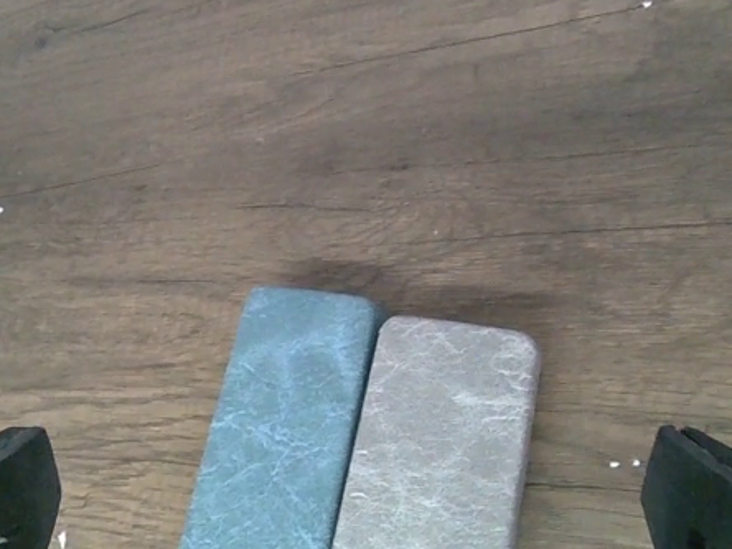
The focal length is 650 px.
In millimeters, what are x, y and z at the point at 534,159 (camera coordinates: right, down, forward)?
(83, -57, 318)

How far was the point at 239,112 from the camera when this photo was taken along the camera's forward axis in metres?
0.391

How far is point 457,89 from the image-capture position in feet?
1.134

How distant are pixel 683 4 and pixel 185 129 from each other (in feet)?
0.950

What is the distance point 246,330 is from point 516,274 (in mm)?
128

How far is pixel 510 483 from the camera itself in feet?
0.792

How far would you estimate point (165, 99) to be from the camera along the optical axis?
1.367 ft

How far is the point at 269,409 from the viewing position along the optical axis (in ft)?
0.923

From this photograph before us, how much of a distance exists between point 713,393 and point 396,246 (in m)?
0.151

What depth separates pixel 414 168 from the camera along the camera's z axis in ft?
1.108

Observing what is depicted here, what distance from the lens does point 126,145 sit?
1.357ft

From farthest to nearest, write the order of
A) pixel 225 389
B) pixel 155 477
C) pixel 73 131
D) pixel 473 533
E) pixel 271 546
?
pixel 73 131
pixel 155 477
pixel 225 389
pixel 271 546
pixel 473 533

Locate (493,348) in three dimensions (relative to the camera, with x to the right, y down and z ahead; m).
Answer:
(0.050, 0.029, 0.258)

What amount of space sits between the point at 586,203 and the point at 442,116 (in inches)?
3.55

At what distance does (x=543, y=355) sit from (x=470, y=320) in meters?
0.036

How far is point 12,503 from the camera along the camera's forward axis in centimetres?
9.1

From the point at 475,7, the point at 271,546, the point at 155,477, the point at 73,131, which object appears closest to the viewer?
the point at 271,546

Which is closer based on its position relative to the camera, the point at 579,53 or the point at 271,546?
the point at 271,546

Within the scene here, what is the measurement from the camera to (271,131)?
1.239 ft

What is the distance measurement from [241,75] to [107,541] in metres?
0.277

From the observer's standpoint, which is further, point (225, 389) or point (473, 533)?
point (225, 389)

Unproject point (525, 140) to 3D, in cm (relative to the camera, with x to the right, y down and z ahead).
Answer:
(8.0, -6.7, 32.3)

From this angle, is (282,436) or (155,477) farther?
(155,477)
